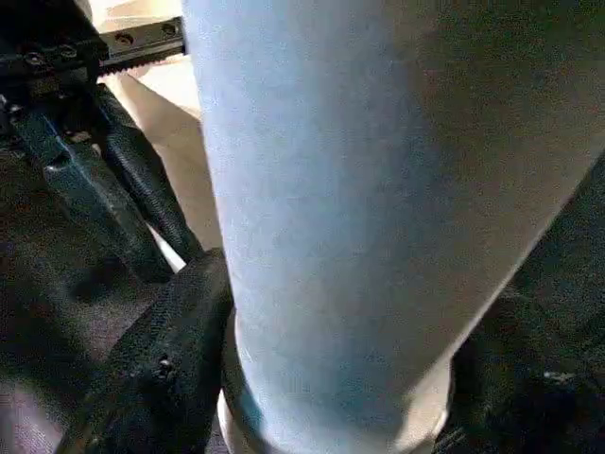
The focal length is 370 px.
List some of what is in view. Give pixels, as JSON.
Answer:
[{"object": "white tapered tube leg", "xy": [377, 190]}]

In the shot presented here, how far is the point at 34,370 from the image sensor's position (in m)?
0.179
